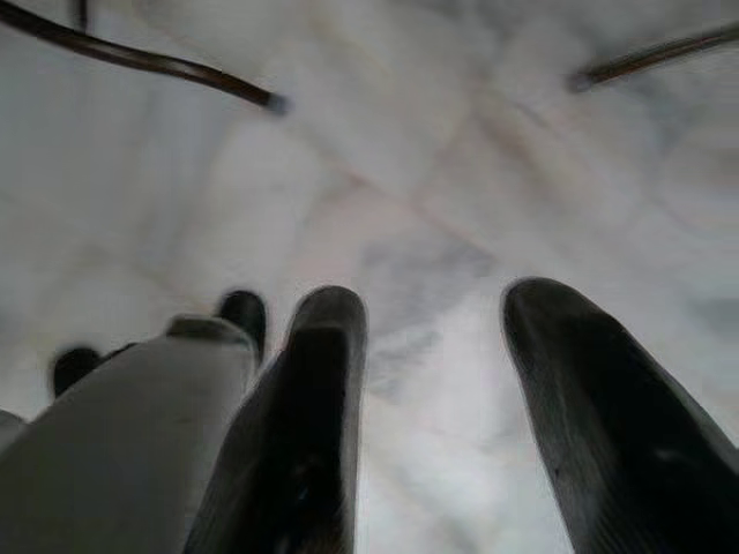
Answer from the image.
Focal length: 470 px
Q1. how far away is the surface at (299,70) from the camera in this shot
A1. 623 millimeters

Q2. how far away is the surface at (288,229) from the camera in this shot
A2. 631 millimeters

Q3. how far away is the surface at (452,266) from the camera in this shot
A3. 642 millimeters

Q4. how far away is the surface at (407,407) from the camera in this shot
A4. 646 millimeters

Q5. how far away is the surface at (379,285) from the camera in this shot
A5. 640 millimeters

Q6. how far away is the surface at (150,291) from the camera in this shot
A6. 625 millimeters

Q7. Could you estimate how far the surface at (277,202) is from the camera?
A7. 628 millimeters

